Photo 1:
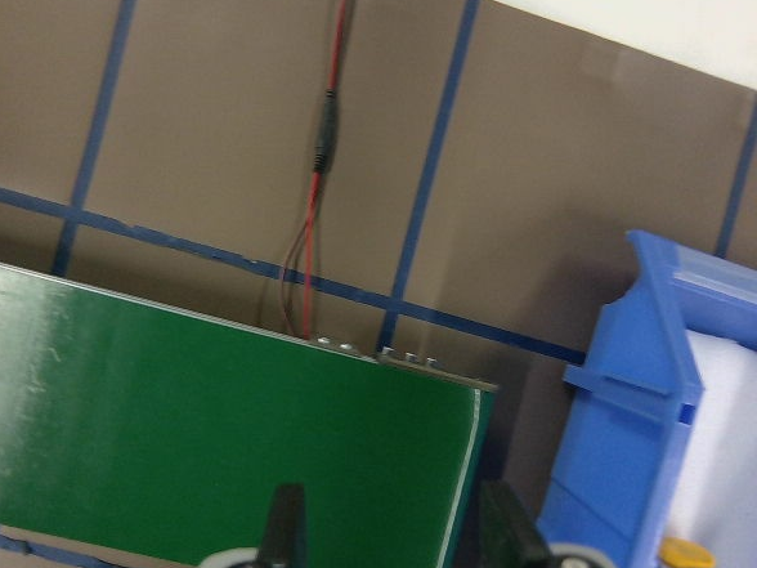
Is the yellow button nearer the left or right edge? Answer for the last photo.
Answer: right
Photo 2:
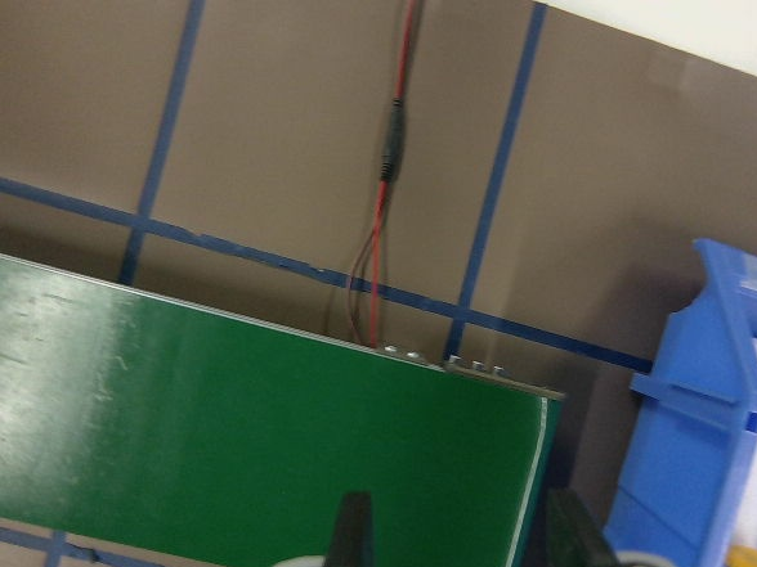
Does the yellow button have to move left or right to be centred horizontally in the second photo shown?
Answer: left
